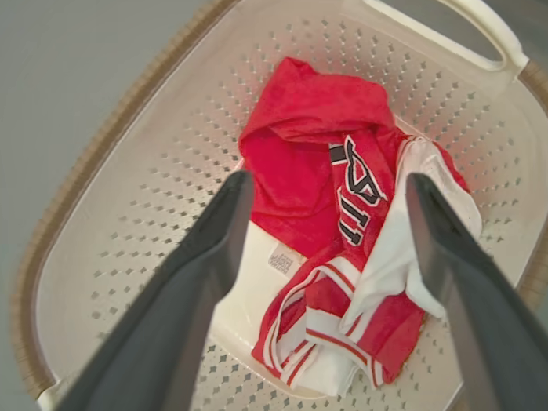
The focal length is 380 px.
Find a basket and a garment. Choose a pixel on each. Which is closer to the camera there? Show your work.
Basket: at (299, 11), depth: about 25.0 cm
Garment: at (323, 144), depth: about 30.6 cm
Depths: 25.0 < 30.6
Answer: basket
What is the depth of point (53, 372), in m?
0.19
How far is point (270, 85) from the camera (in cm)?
29.3
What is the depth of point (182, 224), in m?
0.30
